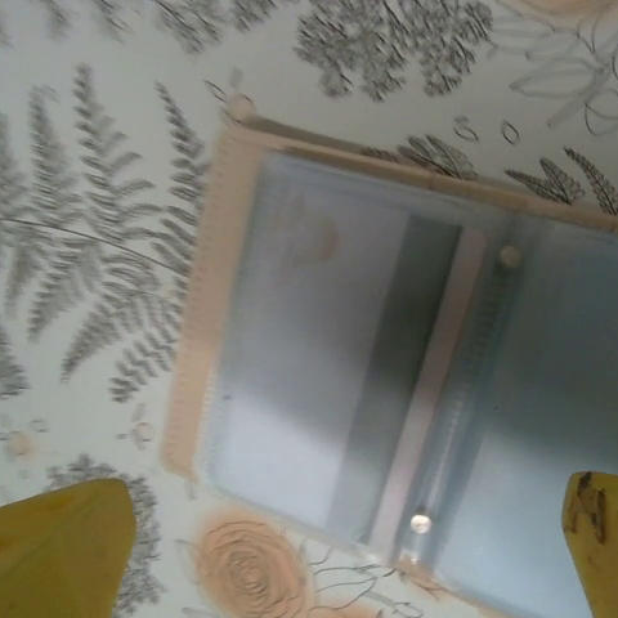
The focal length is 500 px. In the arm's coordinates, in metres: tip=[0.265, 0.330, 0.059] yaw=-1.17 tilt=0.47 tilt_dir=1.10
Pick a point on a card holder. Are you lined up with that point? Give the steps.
Card holder: at (437, 354)
Going straight down, the gripper lands at: (391, 437)
Error right in the image ≈ 0.011 m
Error up in the image ≈ 0.021 m
Image right, in the arm's axes = (cos(yaw), sin(yaw)) = (cos(-1.17), sin(-1.17)) = (0.390, -0.921)
Image up, in the arm's axes = (-sin(yaw), cos(yaw)) = (0.921, 0.390)
Move = error right × image right + error up × image up = 0.011 × (0.390, -0.921) + 0.021 × (0.921, 0.390) = (0.024, -0.002) m
Goal = tip + move = (0.265, 0.330) + (0.024, -0.002) = (0.289, 0.328) m
Distance to move = √(0.024² + (-0.002)²) = 0.024 m
Lined up (within 0.02 m)? 0.024 ≥ 0.02, so no
